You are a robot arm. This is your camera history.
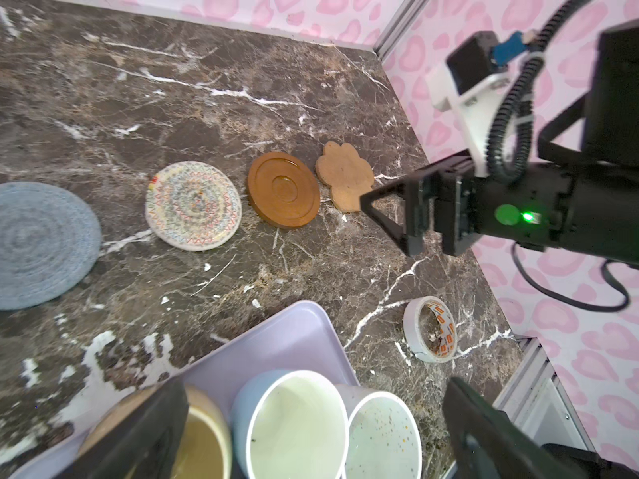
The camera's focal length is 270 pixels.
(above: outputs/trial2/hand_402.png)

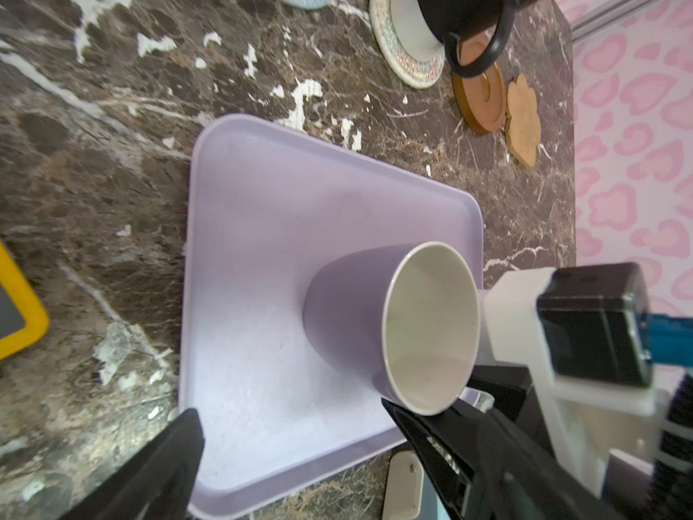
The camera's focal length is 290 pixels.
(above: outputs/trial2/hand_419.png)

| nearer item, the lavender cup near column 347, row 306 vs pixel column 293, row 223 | lavender cup near column 347, row 306 |
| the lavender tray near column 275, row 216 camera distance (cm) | 20 |
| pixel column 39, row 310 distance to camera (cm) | 12 |
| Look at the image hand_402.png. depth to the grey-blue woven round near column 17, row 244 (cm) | 22 |
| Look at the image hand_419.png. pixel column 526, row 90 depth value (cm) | 45 |
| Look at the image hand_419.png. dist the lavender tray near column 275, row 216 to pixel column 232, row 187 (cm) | 3 |
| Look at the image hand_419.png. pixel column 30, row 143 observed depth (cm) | 13 |
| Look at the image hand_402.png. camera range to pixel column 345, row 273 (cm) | 39 |
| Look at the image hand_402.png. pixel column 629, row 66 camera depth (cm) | 13 |
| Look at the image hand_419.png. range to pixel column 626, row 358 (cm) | 9 |
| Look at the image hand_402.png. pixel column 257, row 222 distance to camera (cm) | 35 |
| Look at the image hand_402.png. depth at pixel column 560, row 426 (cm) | 53 |
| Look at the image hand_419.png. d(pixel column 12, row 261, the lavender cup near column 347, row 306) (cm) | 15 |
